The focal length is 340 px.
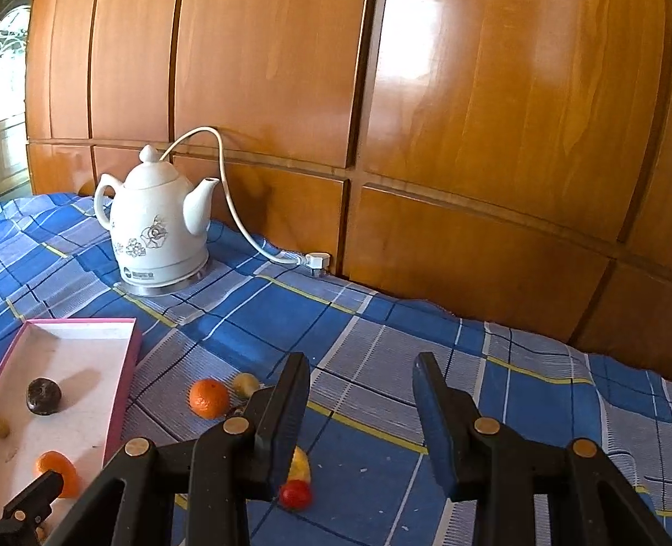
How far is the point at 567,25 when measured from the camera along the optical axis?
23.9 cm

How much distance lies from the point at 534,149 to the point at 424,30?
0.645 feet

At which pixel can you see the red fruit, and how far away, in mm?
(295, 495), 219 mm

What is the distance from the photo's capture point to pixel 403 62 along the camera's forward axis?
0.351 meters

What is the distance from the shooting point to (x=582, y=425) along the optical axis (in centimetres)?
28.2

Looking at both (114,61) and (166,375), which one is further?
(114,61)

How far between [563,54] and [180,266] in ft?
1.841

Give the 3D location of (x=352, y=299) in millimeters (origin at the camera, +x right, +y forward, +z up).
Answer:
(23, 466, -37)

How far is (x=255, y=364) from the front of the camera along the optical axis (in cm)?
35.1

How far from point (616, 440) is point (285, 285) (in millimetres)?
478

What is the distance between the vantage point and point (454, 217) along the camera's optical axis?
418 millimetres

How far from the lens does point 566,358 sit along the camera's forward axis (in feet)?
1.219

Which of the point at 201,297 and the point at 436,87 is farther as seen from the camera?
the point at 201,297

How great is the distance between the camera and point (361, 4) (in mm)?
330

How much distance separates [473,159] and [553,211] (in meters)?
0.122

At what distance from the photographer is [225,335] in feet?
1.242

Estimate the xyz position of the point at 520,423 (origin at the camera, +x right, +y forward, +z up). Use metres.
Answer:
(0.196, 0.299, -0.164)

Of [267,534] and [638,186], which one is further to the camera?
[638,186]
